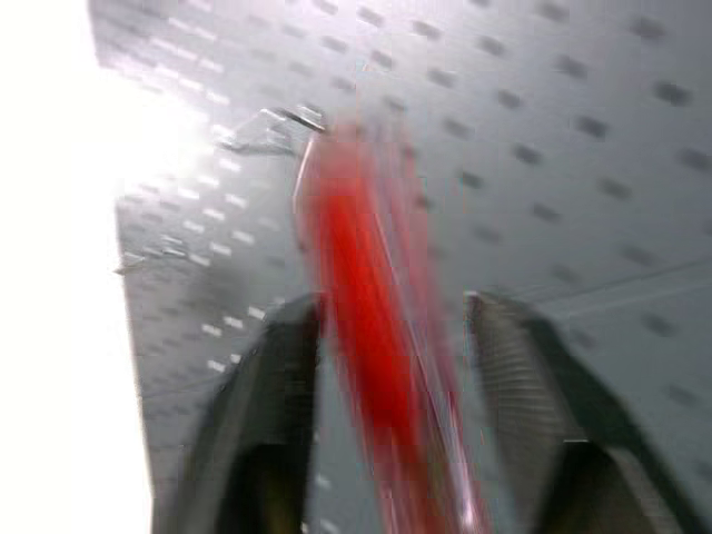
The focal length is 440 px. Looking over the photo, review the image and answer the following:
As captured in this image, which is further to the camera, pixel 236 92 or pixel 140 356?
pixel 140 356

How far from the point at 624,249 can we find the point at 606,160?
0.132 feet

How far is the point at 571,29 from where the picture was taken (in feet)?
0.648

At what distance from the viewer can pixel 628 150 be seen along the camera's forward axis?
18.7 centimetres

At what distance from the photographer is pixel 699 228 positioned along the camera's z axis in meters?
0.174

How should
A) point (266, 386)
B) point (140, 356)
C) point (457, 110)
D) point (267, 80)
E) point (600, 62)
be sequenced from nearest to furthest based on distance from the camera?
point (266, 386) < point (600, 62) < point (457, 110) < point (267, 80) < point (140, 356)

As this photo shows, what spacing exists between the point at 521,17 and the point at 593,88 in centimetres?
5.1

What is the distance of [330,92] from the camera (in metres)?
0.262

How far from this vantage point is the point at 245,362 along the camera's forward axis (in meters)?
0.080

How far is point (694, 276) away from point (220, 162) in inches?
10.76

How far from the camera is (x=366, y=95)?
252 mm

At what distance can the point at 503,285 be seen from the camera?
0.216m

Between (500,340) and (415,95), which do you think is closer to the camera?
(500,340)

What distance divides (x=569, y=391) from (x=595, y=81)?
178mm

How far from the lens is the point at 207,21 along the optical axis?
297 millimetres

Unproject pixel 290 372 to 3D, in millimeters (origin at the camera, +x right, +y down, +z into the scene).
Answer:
(-10, 17, 71)

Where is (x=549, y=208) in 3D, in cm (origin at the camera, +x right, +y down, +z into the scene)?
(9.2, -2.8, 20.5)

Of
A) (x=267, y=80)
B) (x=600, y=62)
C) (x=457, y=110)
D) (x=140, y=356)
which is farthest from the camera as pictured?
(x=140, y=356)

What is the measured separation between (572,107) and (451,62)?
2.64 inches

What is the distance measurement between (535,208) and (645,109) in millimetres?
59

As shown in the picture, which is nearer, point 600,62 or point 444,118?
point 600,62

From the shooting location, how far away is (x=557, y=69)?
0.660 feet

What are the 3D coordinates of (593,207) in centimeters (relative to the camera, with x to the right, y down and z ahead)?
(10.7, -2.7, 19.5)
